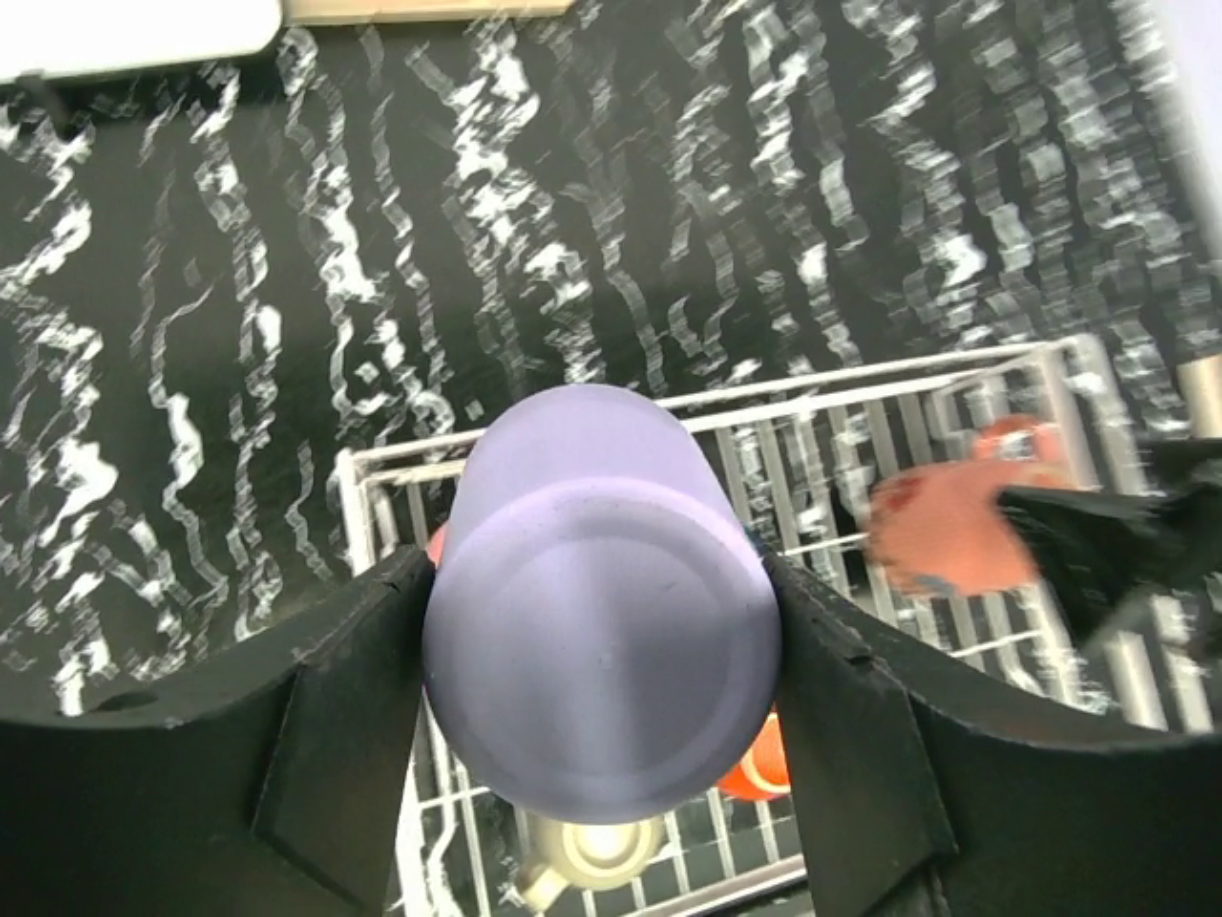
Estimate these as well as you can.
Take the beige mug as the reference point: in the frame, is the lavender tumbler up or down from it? up
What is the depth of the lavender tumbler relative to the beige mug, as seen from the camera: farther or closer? closer
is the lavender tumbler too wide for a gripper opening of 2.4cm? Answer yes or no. Yes
